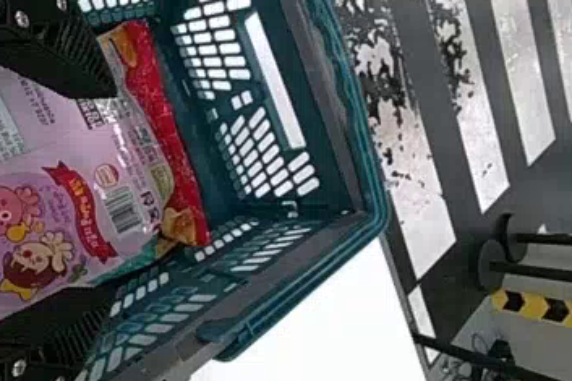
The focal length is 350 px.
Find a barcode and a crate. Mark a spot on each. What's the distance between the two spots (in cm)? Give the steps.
Barcode: at (119, 203), depth ≈ 21.9 cm
Crate: at (263, 88), depth ≈ 23.3 cm
Offset in the image plane ≈ 11.8 cm
Depth offset = 23.3 − 21.9 = 1.4 cm
Distance = √(offset in the image plane² + depth offset²) = √(11.8² + 1.4²) = 11.9 cm
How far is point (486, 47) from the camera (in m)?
2.15
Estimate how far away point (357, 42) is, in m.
1.53
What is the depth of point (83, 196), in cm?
20.8
